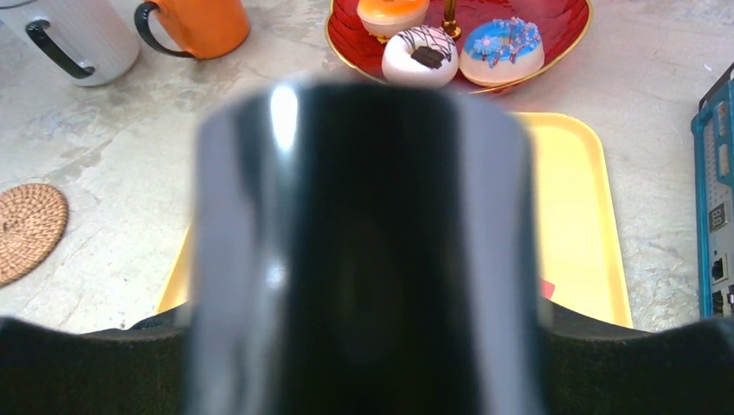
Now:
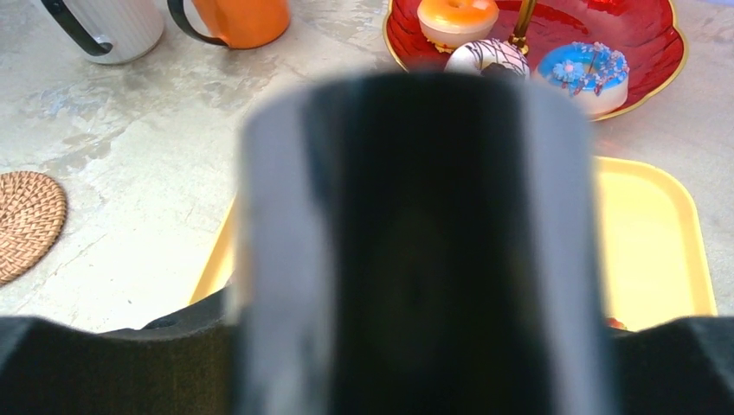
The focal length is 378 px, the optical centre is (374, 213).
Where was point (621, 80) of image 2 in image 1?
[533, 47]
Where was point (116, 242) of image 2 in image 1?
[111, 233]
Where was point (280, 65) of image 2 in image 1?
[242, 69]
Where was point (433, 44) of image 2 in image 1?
[375, 37]
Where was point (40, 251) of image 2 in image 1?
[48, 247]
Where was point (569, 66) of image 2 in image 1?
[486, 40]
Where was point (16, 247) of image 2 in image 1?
[28, 246]
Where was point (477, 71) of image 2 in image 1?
[408, 55]
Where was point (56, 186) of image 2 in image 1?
[57, 193]
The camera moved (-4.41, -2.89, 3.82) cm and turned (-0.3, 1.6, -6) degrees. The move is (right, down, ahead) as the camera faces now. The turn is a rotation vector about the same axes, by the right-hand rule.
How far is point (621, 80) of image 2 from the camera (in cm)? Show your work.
Same point in image 1: (533, 47)
Lens distortion: small
Corrected for the turn = (533, 47) rotated by (0.3, -1.6, 6) degrees = (537, 63)
Parallax in x = 537 - 621 = -84 px
Pixels from centre = 537 - 374 = 163 px
Depth = (focal length * move right - pixels from centre * move ahead) / parallax = (378 * (-4.41) - 163 * 3.82) / (-84) = (-1666.98 - 622.66) / (-84) = -2289.64 / (-84) = 27.3 cm
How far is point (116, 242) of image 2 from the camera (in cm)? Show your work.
Same point in image 1: (111, 233)
Lens distortion: small
Corrected for the turn = (111, 233) rotated by (0.3, -1.6, 6) degrees = (94, 203)
Parallax in y = 203 - 242 = -39 px
Pixels from centre = 203 - 213 = -10 px
Depth = (focal length * move down - pixels from centre * move ahead) / parallax = (378 * (-2.89) - (-10) * 3.82) / (-39) = (-1092.42 - (-38.2)) / (-39) = -1054.22 / (-39) = 27.0 cm
